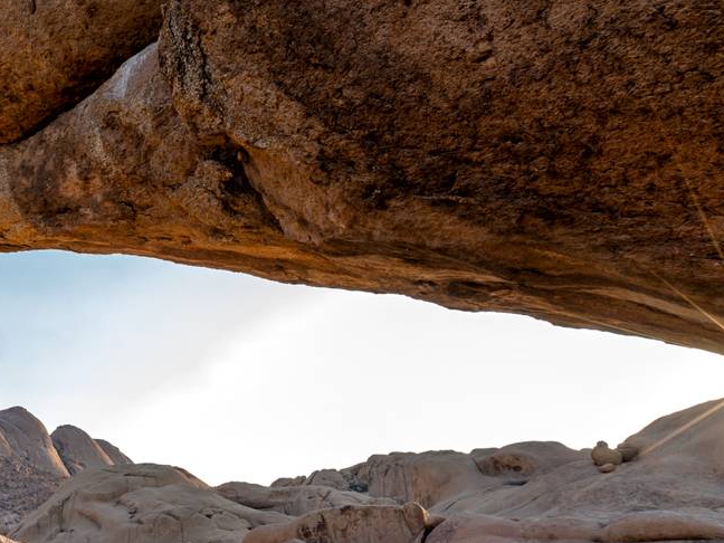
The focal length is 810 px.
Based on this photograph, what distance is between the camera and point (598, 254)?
4.08 meters

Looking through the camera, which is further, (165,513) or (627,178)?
(165,513)

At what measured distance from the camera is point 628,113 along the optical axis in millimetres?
3303

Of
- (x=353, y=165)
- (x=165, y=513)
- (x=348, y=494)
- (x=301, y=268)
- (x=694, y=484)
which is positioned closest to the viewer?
(x=353, y=165)

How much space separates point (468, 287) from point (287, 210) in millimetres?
1325

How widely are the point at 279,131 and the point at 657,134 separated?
5.04 ft

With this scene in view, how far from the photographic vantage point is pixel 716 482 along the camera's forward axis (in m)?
12.6

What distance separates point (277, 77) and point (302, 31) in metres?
0.25

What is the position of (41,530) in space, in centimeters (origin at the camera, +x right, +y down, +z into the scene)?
(-702, 571, 1682)

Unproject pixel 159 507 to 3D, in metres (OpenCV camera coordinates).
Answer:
(-4.14, 4.83, 16.05)

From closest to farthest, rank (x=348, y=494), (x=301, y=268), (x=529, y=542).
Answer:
(x=301, y=268), (x=529, y=542), (x=348, y=494)

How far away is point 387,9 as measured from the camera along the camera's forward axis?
3.32 meters

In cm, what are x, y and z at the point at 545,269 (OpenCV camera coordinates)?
(90, -1, 443)

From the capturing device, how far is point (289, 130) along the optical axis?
3759 millimetres

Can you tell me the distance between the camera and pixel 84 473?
1957 cm

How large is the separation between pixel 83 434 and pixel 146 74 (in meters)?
53.9

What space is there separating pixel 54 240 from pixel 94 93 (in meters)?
1.30

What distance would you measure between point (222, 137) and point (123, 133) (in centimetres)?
75

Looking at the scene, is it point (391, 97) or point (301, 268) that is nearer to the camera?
point (391, 97)

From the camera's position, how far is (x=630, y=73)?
317 cm

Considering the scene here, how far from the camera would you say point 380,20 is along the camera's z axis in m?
3.35

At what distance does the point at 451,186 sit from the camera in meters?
3.82

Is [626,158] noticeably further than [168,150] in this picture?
No
